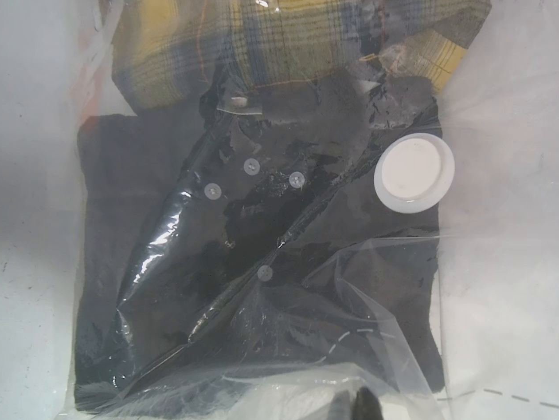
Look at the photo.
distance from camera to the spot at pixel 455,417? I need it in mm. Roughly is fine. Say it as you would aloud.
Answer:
Two hundred three millimetres.
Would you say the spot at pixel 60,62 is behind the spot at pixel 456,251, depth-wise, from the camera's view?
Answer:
Yep.
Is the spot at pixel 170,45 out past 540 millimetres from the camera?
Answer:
Nope.
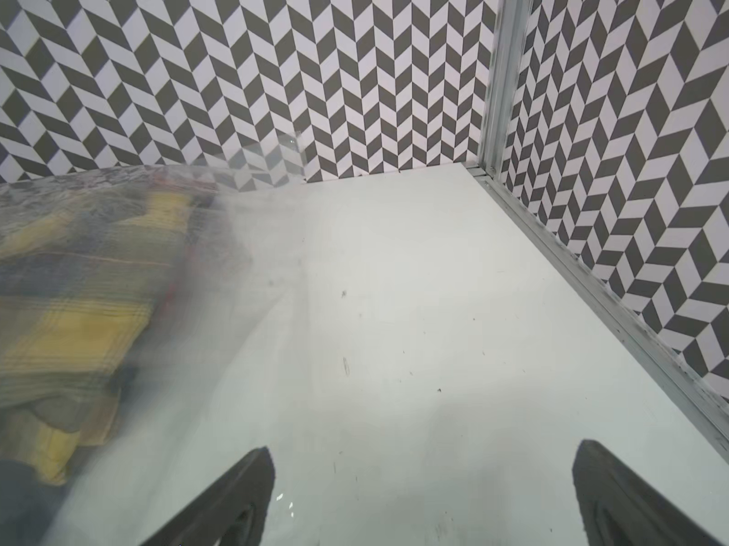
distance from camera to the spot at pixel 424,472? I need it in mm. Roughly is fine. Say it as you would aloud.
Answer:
One hundred eighty millimetres.
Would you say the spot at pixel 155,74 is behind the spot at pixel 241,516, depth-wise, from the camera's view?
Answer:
Yep.
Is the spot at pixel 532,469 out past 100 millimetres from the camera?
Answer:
Yep.
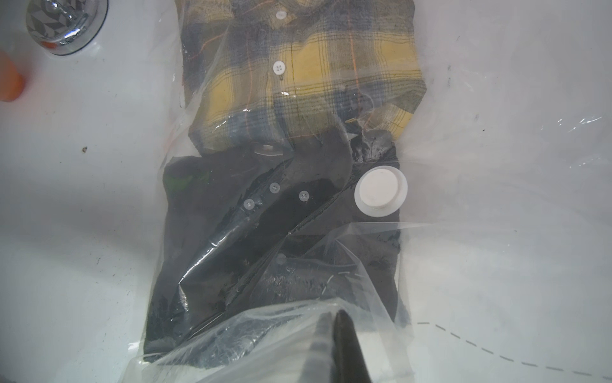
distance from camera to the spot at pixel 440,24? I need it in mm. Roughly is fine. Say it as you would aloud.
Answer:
Two hundred seventy-three millimetres.
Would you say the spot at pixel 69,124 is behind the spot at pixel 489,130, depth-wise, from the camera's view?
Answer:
Yep.
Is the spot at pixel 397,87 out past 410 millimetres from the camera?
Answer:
Nope.
